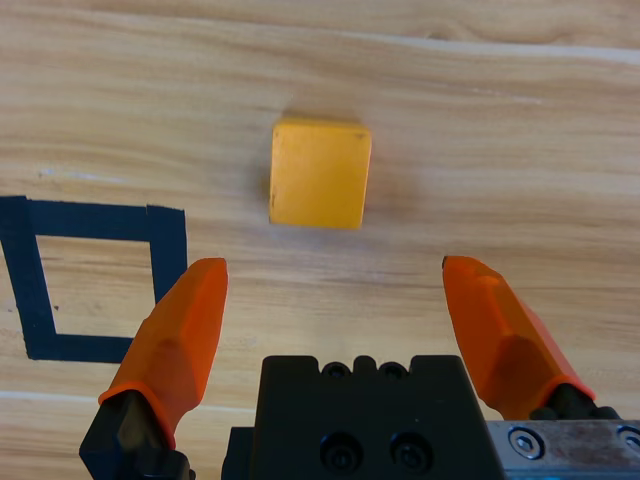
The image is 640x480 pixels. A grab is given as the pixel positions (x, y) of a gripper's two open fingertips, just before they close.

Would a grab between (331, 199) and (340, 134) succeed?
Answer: No

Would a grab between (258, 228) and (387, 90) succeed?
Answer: Yes

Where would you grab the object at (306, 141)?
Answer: [[255, 163], [385, 170]]

